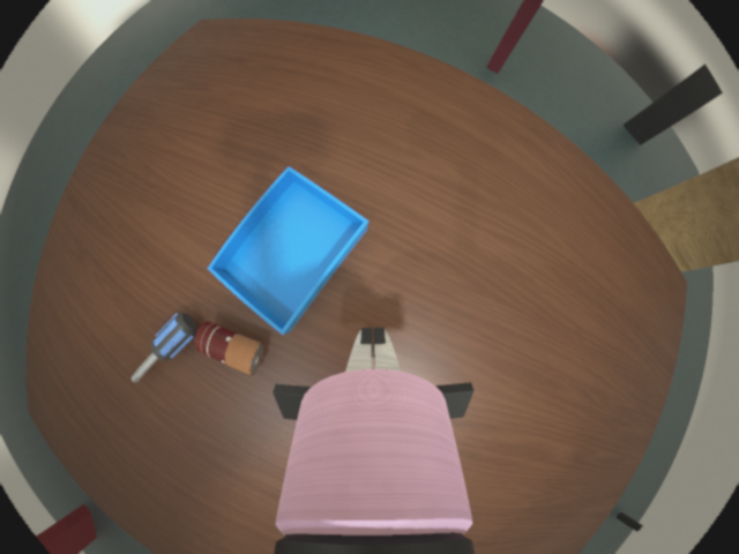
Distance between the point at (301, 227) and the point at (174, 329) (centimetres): 13.3
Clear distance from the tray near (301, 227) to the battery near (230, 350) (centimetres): 1.8
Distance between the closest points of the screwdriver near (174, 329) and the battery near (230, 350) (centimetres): 1.0
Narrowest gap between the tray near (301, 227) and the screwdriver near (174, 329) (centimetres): 4.5
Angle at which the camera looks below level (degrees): 82
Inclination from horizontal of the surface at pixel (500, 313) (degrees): 0
